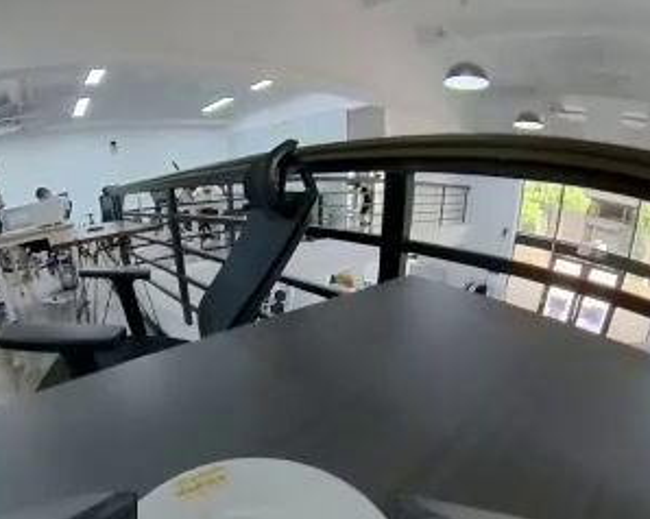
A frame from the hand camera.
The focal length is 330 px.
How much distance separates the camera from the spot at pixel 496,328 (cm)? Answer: 41.2 centimetres
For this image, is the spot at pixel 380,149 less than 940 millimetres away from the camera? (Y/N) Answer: Y
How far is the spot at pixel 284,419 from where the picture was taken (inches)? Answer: 9.0 inches
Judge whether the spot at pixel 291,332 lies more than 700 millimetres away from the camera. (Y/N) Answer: N
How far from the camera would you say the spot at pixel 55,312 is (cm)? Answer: 251.7 centimetres
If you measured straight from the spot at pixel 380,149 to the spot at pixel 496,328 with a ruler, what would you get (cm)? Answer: 44.5 centimetres
